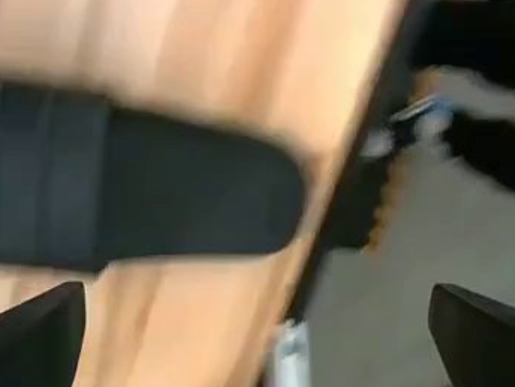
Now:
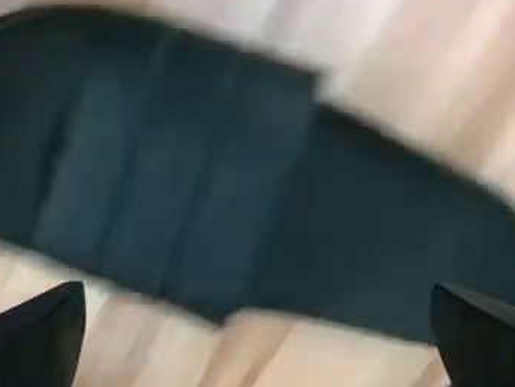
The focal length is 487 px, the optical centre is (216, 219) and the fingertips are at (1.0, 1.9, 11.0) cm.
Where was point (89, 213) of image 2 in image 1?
out of view
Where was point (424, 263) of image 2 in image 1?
[237, 201]
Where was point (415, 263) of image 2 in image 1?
[230, 202]
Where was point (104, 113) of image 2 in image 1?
out of view
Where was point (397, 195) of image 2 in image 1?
[199, 157]
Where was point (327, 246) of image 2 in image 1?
[161, 202]
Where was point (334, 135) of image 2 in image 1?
[135, 126]
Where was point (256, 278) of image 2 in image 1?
[106, 237]
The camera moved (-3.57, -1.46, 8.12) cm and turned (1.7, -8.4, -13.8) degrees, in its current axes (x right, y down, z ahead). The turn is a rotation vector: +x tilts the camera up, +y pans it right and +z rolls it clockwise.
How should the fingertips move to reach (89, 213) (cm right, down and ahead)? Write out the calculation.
Same point in image 1: out of view, so can't triangulate
Estimated depth ≈ 18.2 cm
Right of the camera = (x − centre x) × depth ÷ focal length = (89 − 216) × 18.2 ÷ 487 = -4.7 cm
Down from the camera = (y − centre y) × depth ÷ focal length = (213 − 219) × 18.2 ÷ 487 = -0.2 cm
Offset = (right, down, depth) − fingertips = (-4.7, -0.2, 18.2) − (1.0, 1.9, 11.0) = (-5.7, -2.1, 7.2) cm
Between the fingers? no
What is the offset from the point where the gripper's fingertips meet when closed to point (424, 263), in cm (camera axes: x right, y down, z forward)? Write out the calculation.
Same point in image 1: (237, 201)
Lens distortion: small
With the camera's turn undone = (237, 201) rotated by (-1.7, 8.4, 13.8) degrees = (311, 229)
Shift in x = 311 − 424 = -113 px
Pixels from centre = 311 − 216 = 95 px
Depth = (focal length × move right − pixels from centre × move ahead) ÷ shift = (487 × (-3.57) − 95 × 8.12) ÷ (-113) = (-1738.59 − 771.4) ÷ (-113) = -2509.99 ÷ (-113) = 22.2 cm
Right of the camera = (x − centre x) × depth ÷ focal length = (424 − 216) × 22.2 ÷ 487 = 9.5 cm
Down from the camera = (y − centre y) × depth ÷ focal length = (263 − 219) × 22.2 ÷ 487 = 2.0 cm
Offset = (right, down, depth) − fingertips = (9.5, 2.0, 22.2) − (1.0, 1.9, 11.0) = (8.5, 0.1, 11.2) cm
Between the fingers? no
